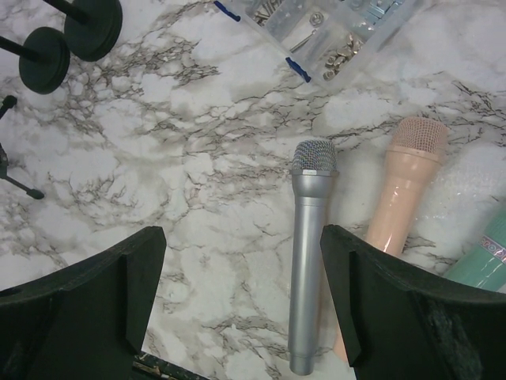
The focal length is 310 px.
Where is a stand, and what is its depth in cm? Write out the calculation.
Pixel: (44, 55)
Edges: (31, 33), (44, 94)
Apparent span = √((44 - 31)² + (94 - 33)²) = 62 px
Physical span ≈ 10.3 cm
Distance from the camera = focal length × physical span / apparent span = 310 × 10.3 / 62 = 51.5 cm
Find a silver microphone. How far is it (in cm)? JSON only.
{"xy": [313, 172], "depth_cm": 28.9}
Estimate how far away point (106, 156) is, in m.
0.458
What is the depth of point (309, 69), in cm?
34.1
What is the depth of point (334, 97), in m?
0.333
